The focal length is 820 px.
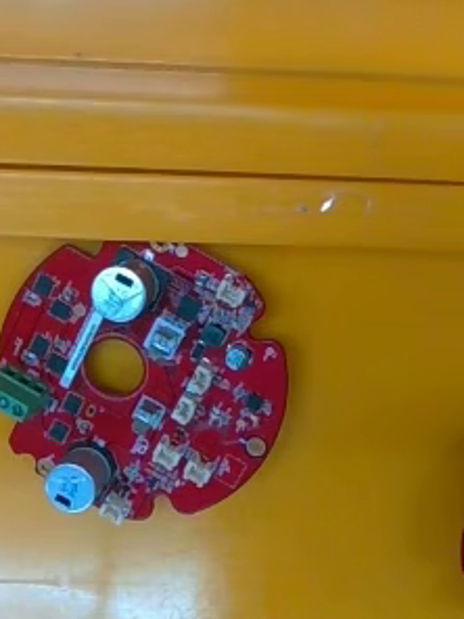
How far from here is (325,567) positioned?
0.939ft

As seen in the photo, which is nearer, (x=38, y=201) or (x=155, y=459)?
(x=38, y=201)

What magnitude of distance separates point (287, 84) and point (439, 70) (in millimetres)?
46

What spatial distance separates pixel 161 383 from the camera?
25.7 cm

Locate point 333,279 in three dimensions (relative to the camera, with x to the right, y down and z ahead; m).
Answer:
(0.032, -0.009, 0.254)

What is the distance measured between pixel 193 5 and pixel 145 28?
0.049 ft

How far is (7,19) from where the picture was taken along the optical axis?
23.7 cm

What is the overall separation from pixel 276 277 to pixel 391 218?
74 mm

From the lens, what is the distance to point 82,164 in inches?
7.24

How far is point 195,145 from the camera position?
0.182 meters

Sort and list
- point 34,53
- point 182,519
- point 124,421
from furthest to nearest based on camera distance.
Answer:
point 182,519, point 124,421, point 34,53

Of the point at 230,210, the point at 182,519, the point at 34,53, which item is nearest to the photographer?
the point at 230,210

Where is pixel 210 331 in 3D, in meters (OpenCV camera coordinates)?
(-0.006, 0.007, 0.250)

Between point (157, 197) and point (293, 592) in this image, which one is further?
point (293, 592)

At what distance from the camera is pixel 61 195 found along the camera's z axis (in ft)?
0.611

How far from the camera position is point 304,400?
0.875ft

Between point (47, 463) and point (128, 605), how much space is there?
6.4 cm

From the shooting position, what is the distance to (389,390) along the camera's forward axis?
0.264m

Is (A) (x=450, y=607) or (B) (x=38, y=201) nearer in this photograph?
(B) (x=38, y=201)

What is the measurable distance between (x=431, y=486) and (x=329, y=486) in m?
0.035

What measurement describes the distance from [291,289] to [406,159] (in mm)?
82

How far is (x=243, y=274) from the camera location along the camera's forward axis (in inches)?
9.70

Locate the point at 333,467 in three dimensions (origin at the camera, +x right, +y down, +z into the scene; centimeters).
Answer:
(3.4, 5.3, 27.4)
